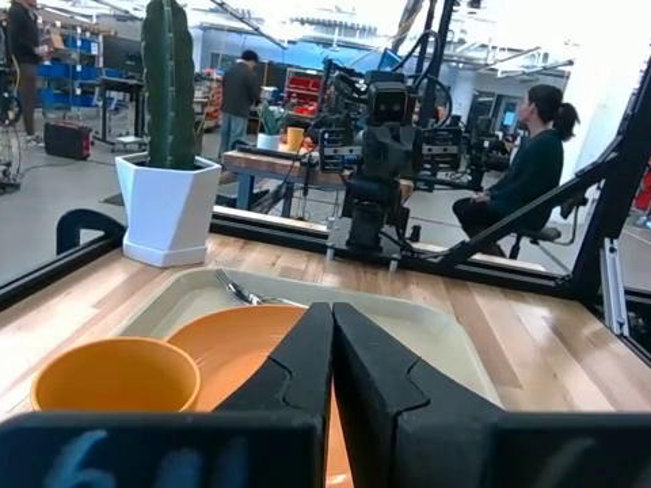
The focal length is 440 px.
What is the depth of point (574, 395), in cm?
45.6
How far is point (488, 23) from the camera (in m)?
4.120
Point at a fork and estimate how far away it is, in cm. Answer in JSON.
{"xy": [242, 293], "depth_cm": 56.8}
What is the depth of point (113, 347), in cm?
25.1
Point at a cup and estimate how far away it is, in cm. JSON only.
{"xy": [121, 373], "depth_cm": 25.2}
